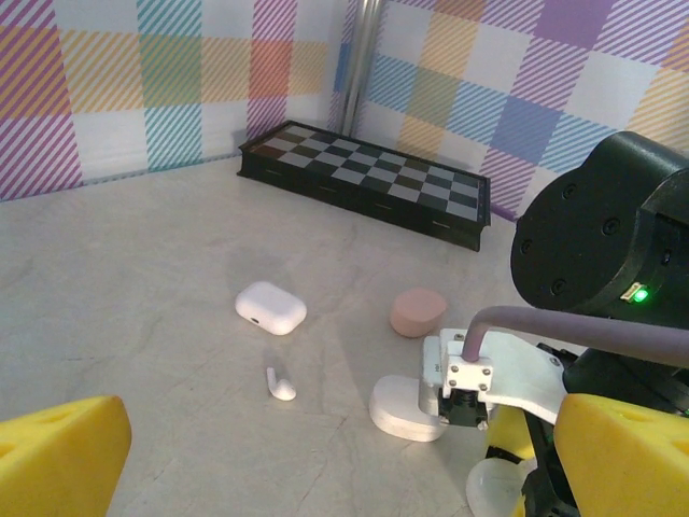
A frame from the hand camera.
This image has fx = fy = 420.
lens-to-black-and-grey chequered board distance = 589 millimetres
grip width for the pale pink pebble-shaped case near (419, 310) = 50 millimetres
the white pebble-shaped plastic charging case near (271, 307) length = 60 millimetres
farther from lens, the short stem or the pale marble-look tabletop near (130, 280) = the pale marble-look tabletop
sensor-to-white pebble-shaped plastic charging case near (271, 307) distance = 362 millimetres
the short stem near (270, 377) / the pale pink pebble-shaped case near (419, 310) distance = 150 millimetres
